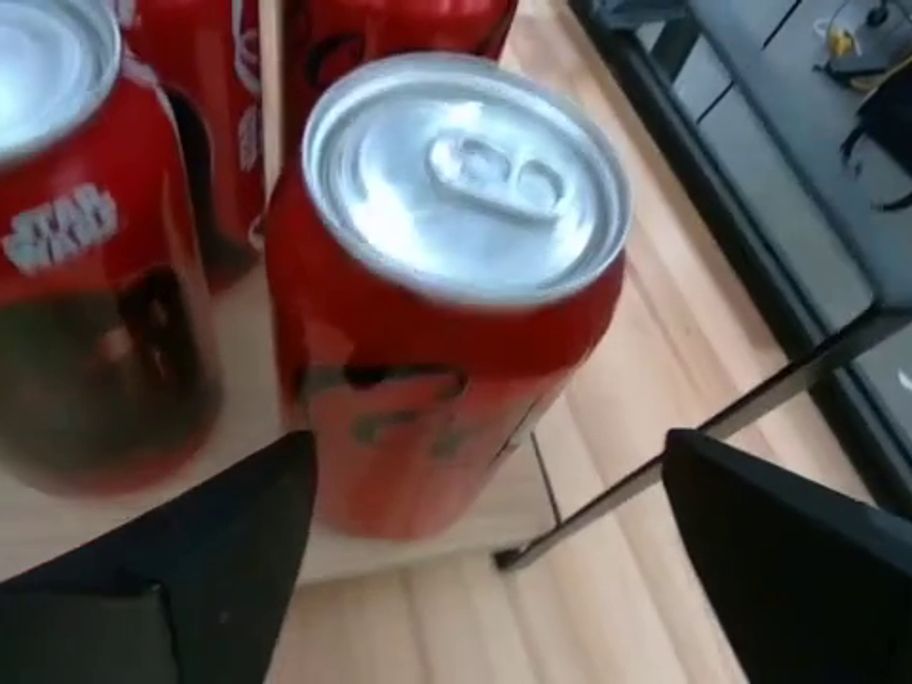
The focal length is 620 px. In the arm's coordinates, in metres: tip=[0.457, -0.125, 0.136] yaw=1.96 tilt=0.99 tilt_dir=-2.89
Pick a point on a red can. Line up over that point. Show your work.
Red can: pixel (456, 285)
Spot straight below the gripper: (394, 614)
Error right in the picture ~ -0.015 m (measured in the arm's xy plane; from this camera angle, the point appears right of the landing spot)
Error up in the picture ~ 0.011 m
Picture right, in the arm's axes = (cos(yaw), sin(yaw)) = (cos(1.96), sin(1.96)) = (-0.379, 0.925)
Picture up, in the arm's axes = (-sin(yaw), cos(yaw)) = (-0.925, -0.379)
Move = error right * picture right + error up * picture up = -0.015 * (-0.379, 0.925) + 0.011 * (-0.925, -0.379) = (-0.004, -0.018) m
Target = tip + move = (0.457, -0.125) + (-0.004, -0.018) = (0.453, -0.143) m
Distance to move = sqrt((-0.004)**2 + (-0.018)**2) = 0.018 m
Lined up before moving (within 0.02 m)? 0.018 < 0.02, so yes
